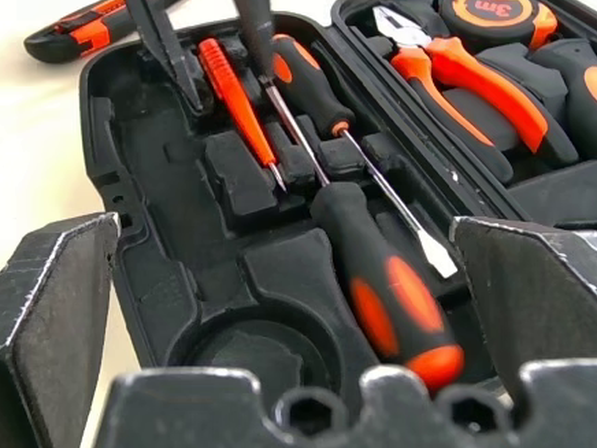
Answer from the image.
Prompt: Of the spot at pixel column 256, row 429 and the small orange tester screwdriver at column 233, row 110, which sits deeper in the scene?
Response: The small orange tester screwdriver at column 233, row 110

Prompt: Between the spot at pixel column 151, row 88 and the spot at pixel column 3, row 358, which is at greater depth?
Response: The spot at pixel column 151, row 88

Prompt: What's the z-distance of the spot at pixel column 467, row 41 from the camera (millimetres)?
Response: 316 millimetres

